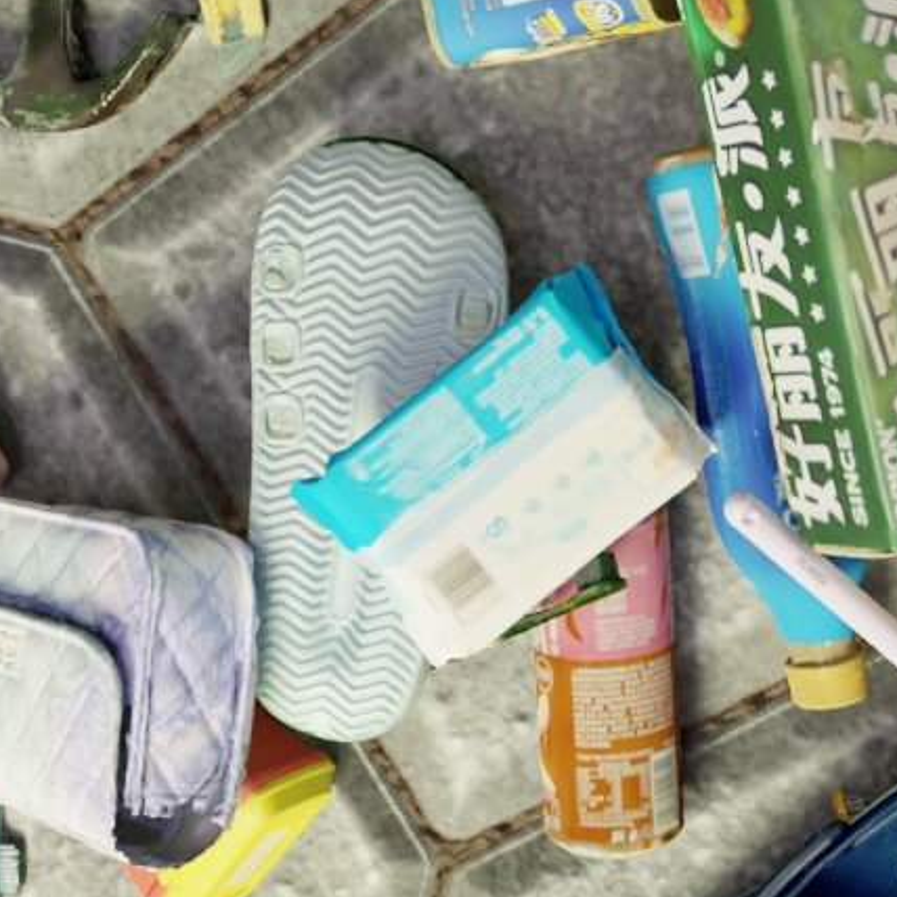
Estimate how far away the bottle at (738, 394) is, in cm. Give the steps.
Endpoints: (656, 163), (830, 711)
True size ≈ 21.8 cm
Size in the image = sqrt((830 - 656)^2 + (711 - 163)^2) = 575 px
Focal length ≈ 1920 px
Distance = focal length * true size / size in the image = 1920 * 21.8 / 575 = 72.8 cm
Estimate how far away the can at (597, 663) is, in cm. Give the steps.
Endpoints: (622, 535), (637, 854)
True size ≈ 12.9 cm
Size in the image = sqrt((637 - 622)^2 + (854 - 535)^2) = 319 px
Distance = focal length * true size / size in the image = 1920 * 12.9 / 319 = 77.6 cm
